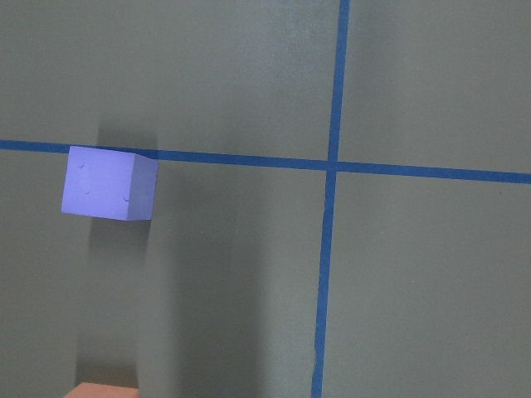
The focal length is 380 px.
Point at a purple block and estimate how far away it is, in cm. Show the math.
Location: (109, 184)
Endpoints: (65, 179), (154, 190)
Size in pixels = sqrt((154 - 65)^2 + (190 - 179)^2) = 90 px
Real size: about 8.0 cm
Depth = focal length * real size / size in pixels = 380 * 8.0 / 90 = 33.8 cm
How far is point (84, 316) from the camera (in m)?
0.40
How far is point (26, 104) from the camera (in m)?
0.41
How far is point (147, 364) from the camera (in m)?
0.39
